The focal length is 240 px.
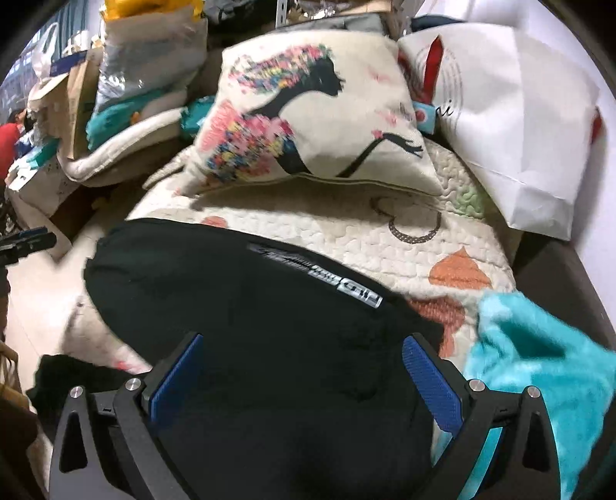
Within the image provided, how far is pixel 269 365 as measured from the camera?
0.663ft

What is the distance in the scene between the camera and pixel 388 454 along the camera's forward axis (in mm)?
151

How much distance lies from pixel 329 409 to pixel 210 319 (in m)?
0.144

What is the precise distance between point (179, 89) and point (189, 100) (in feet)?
0.187

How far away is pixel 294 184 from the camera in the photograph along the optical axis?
0.361 metres

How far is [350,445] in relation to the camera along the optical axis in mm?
161

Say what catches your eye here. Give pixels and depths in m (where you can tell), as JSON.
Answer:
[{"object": "turquoise fluffy cloth", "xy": [539, 369]}, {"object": "pants", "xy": [250, 327], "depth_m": 0.218}, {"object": "white paper bag", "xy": [520, 127]}]

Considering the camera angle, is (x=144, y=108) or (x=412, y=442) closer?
(x=412, y=442)

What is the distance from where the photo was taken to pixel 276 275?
238 millimetres

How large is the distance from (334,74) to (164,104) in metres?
0.527

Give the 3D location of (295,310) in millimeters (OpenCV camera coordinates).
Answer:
(-9, 43, 222)

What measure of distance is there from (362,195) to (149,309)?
1.108 feet

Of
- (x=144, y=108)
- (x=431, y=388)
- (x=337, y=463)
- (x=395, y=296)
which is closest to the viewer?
(x=431, y=388)

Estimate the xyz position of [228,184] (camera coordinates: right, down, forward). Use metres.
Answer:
(-0.109, -0.115, 0.313)

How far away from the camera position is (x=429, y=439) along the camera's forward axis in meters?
0.155

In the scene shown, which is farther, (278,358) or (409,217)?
(409,217)

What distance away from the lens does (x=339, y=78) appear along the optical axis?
0.832 ft

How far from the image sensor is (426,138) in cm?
37.1
